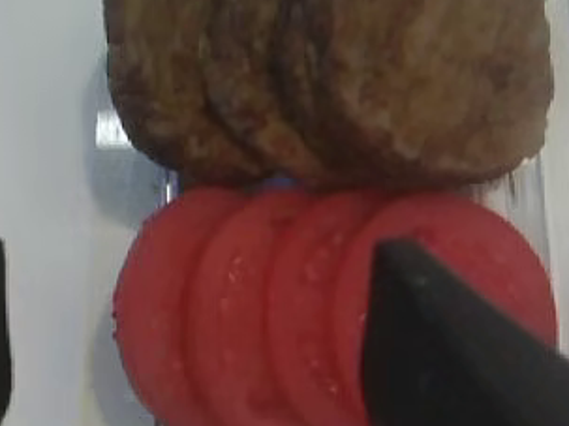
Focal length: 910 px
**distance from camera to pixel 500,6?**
The depth is 301 millimetres.

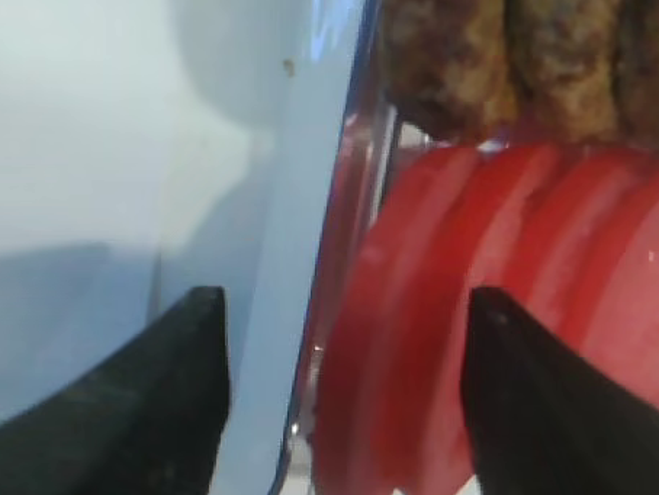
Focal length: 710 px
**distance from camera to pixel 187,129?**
The depth is 160 millimetres.

